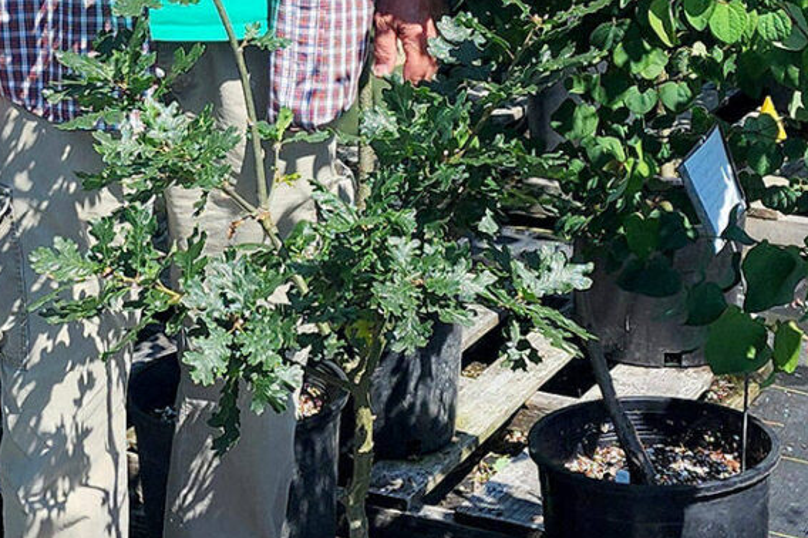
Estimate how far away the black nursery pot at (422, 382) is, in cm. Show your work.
Edge pixels: (436, 322), (436, 450)
Real span ≈ 18.9 cm
Apparent span = 450 - 322 = 128 px
Focal length ≈ 2290 px
Distance from the camera = focal length · real span / apparent span = 2290 · 18.9 / 128 = 338.1 cm
